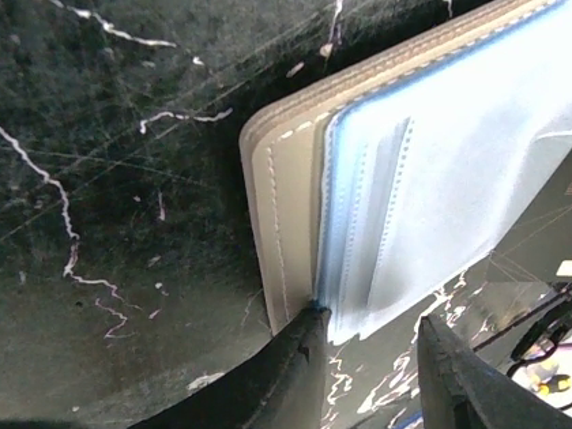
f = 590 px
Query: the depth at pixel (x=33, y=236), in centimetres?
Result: ~8.4 cm
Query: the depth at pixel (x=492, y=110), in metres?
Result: ~0.100 m
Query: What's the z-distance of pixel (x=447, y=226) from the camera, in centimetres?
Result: ~12.9 cm
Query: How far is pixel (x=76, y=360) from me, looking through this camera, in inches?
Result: ~4.4 in
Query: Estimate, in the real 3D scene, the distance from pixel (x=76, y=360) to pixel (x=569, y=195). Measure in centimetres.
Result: ~11.6 cm
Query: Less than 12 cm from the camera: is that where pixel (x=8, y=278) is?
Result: Yes
